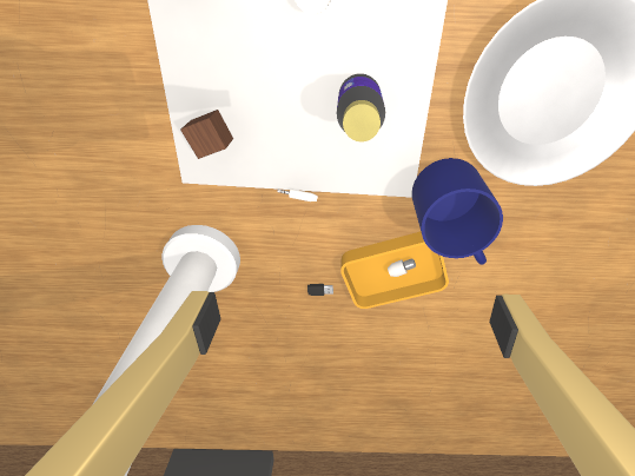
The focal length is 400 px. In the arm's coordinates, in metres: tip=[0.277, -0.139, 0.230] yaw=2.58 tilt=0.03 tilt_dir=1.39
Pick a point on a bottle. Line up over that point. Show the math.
Bottle: at (361, 107)
Spot straight below the gripper: (353, 113)
Error right in the image ≈ 0.006 m
Error up in the image ≈ 0.005 m
Image right, in the arm's axes = (cos(yaw), sin(yaw)) = (cos(2.58), sin(2.58)) = (-0.846, 0.533)
Image up, in the arm's axes = (-sin(yaw), cos(yaw)) = (-0.533, -0.846)
Move = error right · image right + error up · image up = 0.006 · (-0.846, 0.533) + 0.005 · (-0.533, -0.846) = (-0.008, -0.001) m
Target = tip + move = (0.277, -0.139) + (-0.008, -0.001) = (0.269, -0.140) m
Length of the move = √((-0.008)² + (-0.001)²) = 0.008 m
Lined up before moving (within 0.02 m)? 0.008 < 0.02, so yes
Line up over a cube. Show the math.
Cube: at (207, 134)
Spot straight below the gripper: (353, 113)
Error right in the image ≈ -0.140 m
Error up in the image ≈ -0.035 m
Image right, in the arm's axes = (cos(yaw), sin(yaw)) = (cos(2.58), sin(2.58)) = (-0.846, 0.533)
Image up, in the arm's axes = (-sin(yaw), cos(yaw)) = (-0.533, -0.846)
Move = error right · image right + error up · image up = -0.140 · (-0.846, 0.533) + (-0.035) · (-0.533, -0.846) = (0.137, -0.045) m
Target = tip + move = (0.277, -0.139) + (0.137, -0.045) = (0.414, -0.184) m
Length of the move = √(0.137² + (-0.045)²) = 0.144 m
Lined up before moving (within 0.02 m)? 0.144 ≥ 0.02, so no
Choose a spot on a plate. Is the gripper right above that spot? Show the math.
Plate: at (562, 85)
Spot straight below the gripper: (353, 113)
Error right in the image ≈ 0.203 m
Error up in the image ≈ 0.002 m
Image right, in the arm's axes = (cos(yaw), sin(yaw)) = (cos(2.58), sin(2.58)) = (-0.846, 0.533)
Image up, in the arm's axes = (-sin(yaw), cos(yaw)) = (-0.533, -0.846)
Move = error right · image right + error up · image up = 0.203 · (-0.846, 0.533) + 0.002 · (-0.533, -0.846) = (-0.173, 0.107) m
Target = tip + move = (0.277, -0.139) + (-0.173, 0.107) = (0.104, -0.032) m
Length of the move = √((-0.173)² + 0.107²) = 0.203 m
Lined up (within 0.02 m)? 0.203 ≥ 0.02, so no
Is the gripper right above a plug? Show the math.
Plug: at (299, 194)
Spot straight below the gripper: (353, 113)
Error right in the image ≈ -0.060 m
Error up in the image ≈ -0.110 m
Image right, in the arm's axes = (cos(yaw), sin(yaw)) = (cos(2.58), sin(2.58)) = (-0.846, 0.533)
Image up, in the arm's axes = (-sin(yaw), cos(yaw)) = (-0.533, -0.846)
Move = error right · image right + error up · image up = -0.060 · (-0.846, 0.533) + (-0.110) · (-0.533, -0.846) = (0.109, 0.061) m
Target = tip + move = (0.277, -0.139) + (0.109, 0.061) = (0.386, -0.078) m
Length of the move = √(0.109² + 0.061²) = 0.125 m
Lined up (within 0.02 m)? 0.125 ≥ 0.02, so no
